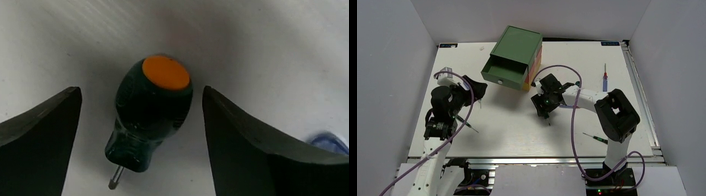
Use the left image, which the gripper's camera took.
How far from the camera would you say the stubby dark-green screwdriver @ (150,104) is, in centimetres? Approximately 12.4 centimetres
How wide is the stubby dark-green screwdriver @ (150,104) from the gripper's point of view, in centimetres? Approximately 2.6 centimetres
